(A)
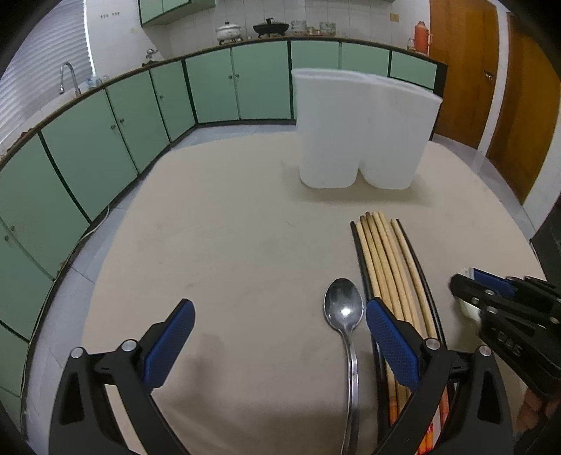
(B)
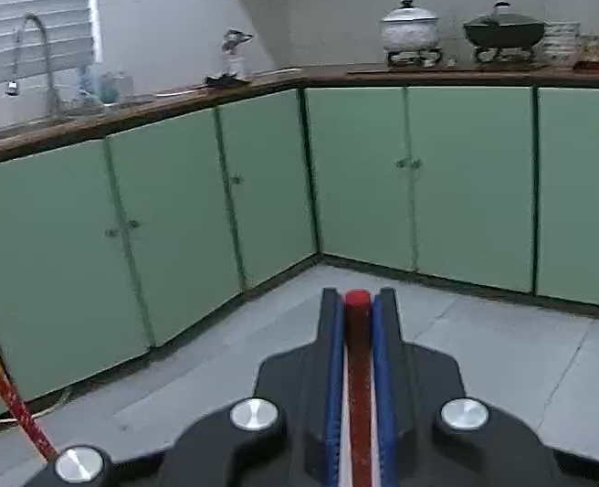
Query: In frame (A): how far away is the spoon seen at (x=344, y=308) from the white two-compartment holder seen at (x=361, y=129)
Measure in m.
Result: As the crow flies, the white two-compartment holder seen at (x=361, y=129) to the spoon seen at (x=344, y=308) is 0.159 meters.
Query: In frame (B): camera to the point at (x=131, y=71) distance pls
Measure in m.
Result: Relative to the camera, the point at (x=131, y=71) sits at a depth of 2.138 meters.
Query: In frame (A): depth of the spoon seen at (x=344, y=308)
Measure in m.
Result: In camera coordinates, the spoon seen at (x=344, y=308) has a depth of 0.134 meters.
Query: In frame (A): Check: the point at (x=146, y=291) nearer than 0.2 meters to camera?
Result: Yes
